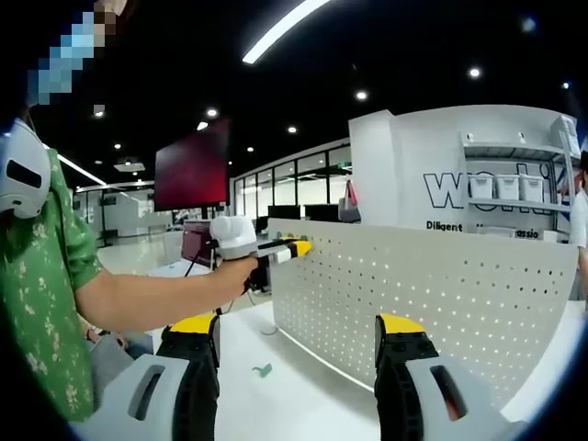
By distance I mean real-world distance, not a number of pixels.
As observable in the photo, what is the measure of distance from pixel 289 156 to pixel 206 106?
2.784 metres

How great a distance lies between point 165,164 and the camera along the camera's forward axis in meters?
0.813

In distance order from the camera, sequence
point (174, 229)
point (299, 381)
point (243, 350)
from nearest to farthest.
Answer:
point (299, 381), point (243, 350), point (174, 229)

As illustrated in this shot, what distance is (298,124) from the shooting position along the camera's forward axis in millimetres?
3685

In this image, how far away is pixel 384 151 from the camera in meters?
2.306

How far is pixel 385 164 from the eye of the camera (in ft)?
7.631

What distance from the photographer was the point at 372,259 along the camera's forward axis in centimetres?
30.8

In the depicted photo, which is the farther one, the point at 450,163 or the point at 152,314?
the point at 450,163

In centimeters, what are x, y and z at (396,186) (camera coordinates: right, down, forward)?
(130.3, -54.6, 227.6)

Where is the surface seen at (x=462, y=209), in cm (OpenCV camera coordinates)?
(206.0, -23.2, 175.9)

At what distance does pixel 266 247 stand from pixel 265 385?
33.4cm

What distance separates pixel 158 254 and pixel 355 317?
562.8 cm

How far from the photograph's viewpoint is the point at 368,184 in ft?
8.414

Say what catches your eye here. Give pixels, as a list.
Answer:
- table (276, 395)

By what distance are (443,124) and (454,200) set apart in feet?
3.421

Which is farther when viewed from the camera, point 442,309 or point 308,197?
point 308,197

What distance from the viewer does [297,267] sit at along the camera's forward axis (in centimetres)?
47.4

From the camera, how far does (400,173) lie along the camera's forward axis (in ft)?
7.636
